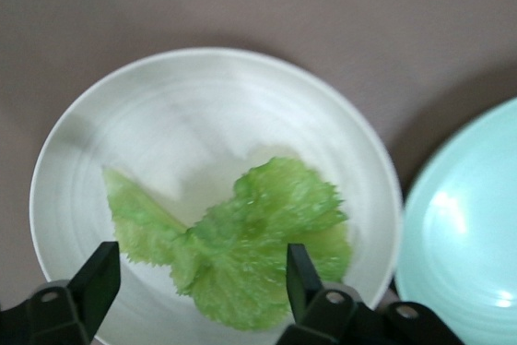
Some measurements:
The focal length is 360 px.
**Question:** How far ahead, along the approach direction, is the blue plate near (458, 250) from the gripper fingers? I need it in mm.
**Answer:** 63 mm.

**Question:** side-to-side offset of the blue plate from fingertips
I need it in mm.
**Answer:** 161 mm to the right.

